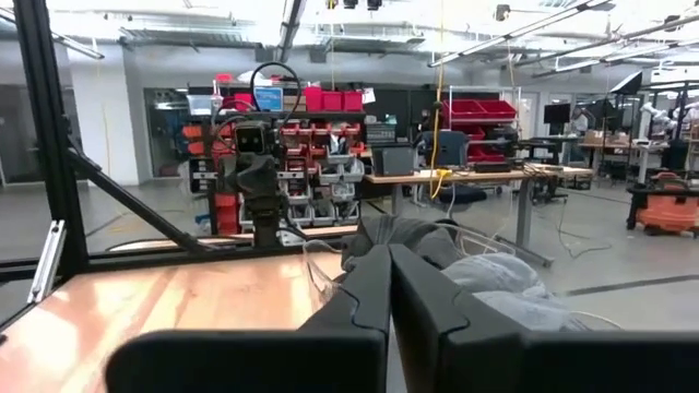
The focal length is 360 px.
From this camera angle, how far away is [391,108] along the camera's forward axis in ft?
14.066

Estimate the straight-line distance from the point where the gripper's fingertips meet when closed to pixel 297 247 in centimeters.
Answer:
66.6

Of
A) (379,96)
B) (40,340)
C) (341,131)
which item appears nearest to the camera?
(40,340)

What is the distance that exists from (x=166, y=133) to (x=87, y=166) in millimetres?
4746

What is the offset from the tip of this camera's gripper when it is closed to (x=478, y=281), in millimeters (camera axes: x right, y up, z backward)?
(88, -45, -158)

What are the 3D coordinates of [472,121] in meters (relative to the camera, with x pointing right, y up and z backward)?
(1.473, 0.930, -4.234)

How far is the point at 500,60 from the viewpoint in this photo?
5058mm

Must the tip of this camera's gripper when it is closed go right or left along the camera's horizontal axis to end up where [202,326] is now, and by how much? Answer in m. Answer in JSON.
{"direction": "left", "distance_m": 0.214}

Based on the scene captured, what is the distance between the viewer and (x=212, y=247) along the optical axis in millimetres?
728

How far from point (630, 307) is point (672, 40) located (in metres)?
4.724

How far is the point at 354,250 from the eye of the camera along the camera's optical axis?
1.543 ft

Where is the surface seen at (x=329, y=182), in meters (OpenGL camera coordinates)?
(-0.145, 0.102, -2.337)

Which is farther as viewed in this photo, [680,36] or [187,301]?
[680,36]

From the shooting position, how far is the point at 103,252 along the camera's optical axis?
0.715 metres

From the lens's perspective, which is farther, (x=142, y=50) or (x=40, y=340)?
(x=142, y=50)

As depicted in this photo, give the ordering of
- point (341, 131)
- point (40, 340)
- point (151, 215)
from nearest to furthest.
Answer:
1. point (40, 340)
2. point (151, 215)
3. point (341, 131)

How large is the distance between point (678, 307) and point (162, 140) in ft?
18.184

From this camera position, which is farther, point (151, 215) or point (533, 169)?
point (533, 169)

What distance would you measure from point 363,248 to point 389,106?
13.209 ft

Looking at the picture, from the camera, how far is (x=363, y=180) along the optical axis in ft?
7.988

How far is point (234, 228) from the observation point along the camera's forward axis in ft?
8.778

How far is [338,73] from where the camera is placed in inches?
186.43

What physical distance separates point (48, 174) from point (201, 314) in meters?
0.398

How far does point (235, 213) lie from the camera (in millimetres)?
2648

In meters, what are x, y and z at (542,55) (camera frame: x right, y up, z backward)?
(2.759, 2.066, -4.990)

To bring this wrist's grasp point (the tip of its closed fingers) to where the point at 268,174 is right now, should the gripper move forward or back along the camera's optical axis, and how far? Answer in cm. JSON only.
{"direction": "forward", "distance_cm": 42.5}

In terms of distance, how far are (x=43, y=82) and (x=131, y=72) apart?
4947mm
